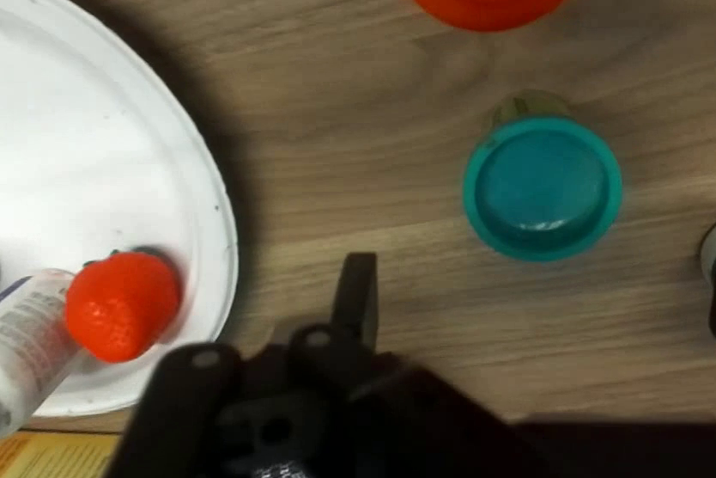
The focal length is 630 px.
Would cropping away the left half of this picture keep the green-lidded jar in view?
yes
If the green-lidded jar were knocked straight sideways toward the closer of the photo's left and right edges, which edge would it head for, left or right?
right
